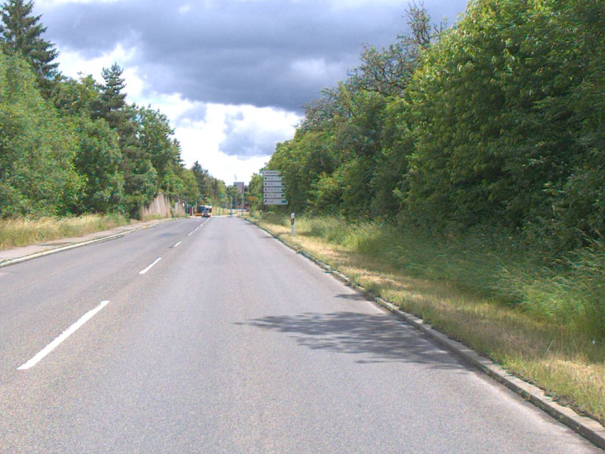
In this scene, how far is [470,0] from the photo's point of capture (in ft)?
73.3

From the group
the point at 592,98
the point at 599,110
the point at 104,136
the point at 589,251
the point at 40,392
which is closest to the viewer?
the point at 40,392

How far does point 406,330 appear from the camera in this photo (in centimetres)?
1146

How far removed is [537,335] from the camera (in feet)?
33.0

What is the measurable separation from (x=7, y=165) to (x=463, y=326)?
3181cm

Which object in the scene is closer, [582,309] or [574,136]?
[582,309]

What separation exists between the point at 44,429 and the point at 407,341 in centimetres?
533

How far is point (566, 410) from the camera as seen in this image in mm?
6933

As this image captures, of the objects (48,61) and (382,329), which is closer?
(382,329)

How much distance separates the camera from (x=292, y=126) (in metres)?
79.0

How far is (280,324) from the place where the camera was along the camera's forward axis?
1186cm

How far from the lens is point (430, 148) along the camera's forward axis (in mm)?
26939

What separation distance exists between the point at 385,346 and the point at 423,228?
1870 centimetres

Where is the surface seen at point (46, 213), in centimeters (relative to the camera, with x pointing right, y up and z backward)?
(-1206, 58, -4247)

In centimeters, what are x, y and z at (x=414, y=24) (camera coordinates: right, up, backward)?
(540, 936, -4443)

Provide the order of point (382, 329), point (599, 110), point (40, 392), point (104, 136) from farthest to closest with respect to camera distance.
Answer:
point (104, 136) → point (599, 110) → point (382, 329) → point (40, 392)

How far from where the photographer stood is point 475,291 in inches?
619

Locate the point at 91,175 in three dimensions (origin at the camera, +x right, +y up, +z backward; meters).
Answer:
(-14.57, 3.36, -62.53)

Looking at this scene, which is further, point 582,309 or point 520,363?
point 582,309

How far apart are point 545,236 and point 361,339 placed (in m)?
8.23

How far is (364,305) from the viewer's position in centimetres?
1423

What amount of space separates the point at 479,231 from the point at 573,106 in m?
7.72

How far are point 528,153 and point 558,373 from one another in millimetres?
12003
